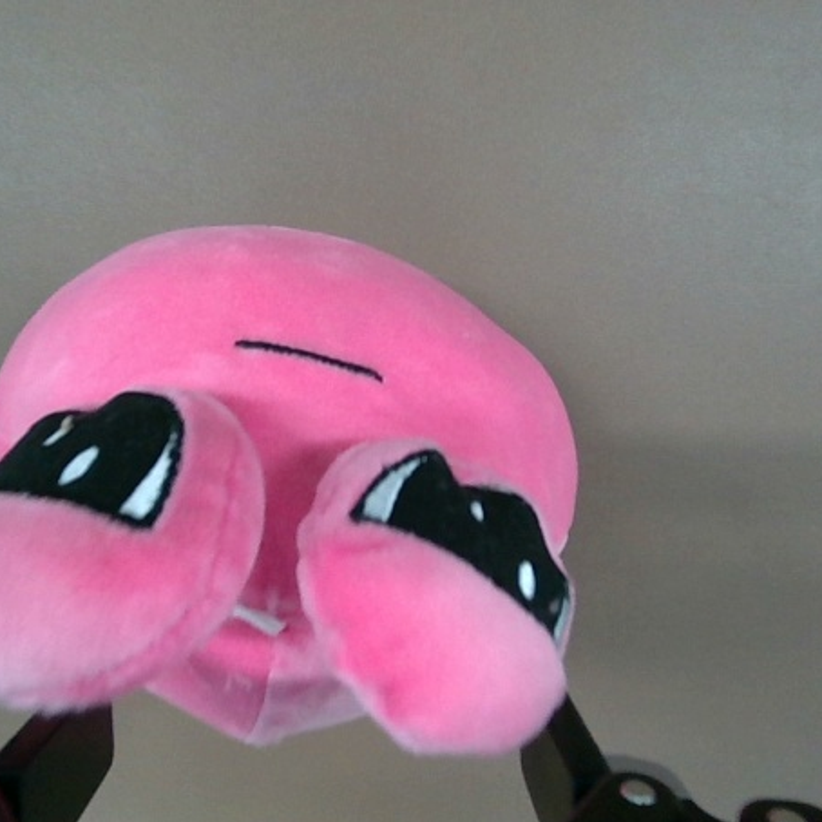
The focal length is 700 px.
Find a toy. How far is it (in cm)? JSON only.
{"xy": [276, 502], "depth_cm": 14.0}
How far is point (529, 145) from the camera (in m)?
0.279
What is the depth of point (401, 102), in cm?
27.6
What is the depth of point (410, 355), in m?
0.175
